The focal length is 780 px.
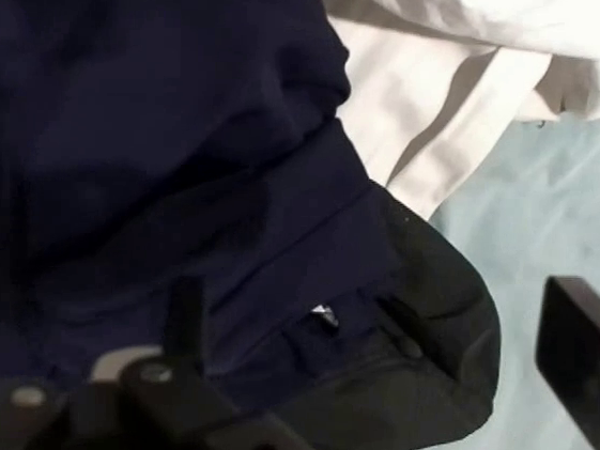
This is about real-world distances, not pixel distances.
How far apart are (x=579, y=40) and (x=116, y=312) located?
0.777 feet

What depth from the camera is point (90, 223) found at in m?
0.25

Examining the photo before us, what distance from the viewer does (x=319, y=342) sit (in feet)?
1.05

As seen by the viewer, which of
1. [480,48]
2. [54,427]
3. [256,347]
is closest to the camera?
[54,427]

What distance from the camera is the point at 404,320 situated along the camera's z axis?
397 millimetres

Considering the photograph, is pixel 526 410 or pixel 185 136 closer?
pixel 185 136

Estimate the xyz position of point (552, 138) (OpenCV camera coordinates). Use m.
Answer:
(0.149, -0.051, 0.483)

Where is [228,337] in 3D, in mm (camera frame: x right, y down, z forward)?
(-26, 40, 277)

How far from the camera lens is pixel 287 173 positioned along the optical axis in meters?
0.28

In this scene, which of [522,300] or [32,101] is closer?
[32,101]

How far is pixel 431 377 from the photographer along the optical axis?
383 mm

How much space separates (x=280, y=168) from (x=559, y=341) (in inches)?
5.41

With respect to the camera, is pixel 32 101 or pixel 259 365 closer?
pixel 32 101

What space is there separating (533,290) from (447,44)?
0.597ft

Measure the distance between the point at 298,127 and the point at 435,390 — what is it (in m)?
0.17

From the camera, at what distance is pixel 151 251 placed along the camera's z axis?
0.26m

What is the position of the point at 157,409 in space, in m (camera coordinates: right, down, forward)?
(-0.020, 0.026, 0.110)

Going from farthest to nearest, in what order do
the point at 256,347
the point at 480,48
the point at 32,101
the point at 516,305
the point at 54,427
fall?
the point at 516,305 > the point at 480,48 > the point at 256,347 > the point at 32,101 > the point at 54,427

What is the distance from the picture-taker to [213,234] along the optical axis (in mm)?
265

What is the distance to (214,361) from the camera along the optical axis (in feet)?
0.91

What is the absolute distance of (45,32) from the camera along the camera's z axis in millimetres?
243

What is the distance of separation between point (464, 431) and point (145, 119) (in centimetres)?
23.8

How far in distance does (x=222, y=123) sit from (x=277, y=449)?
180 millimetres
